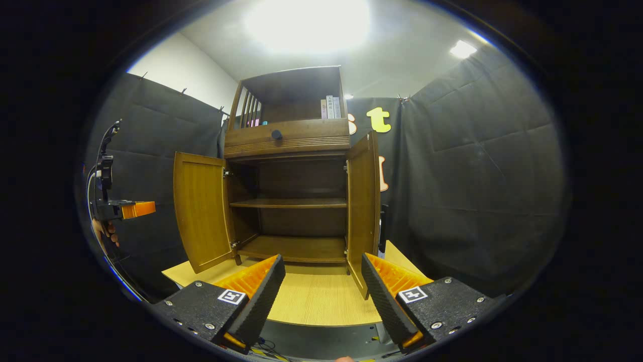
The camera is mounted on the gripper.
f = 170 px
Locate the dark knob with one point. Write "none" for anything that's not in the picture.
x=277, y=134

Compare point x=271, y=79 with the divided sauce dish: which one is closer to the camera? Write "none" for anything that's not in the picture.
none

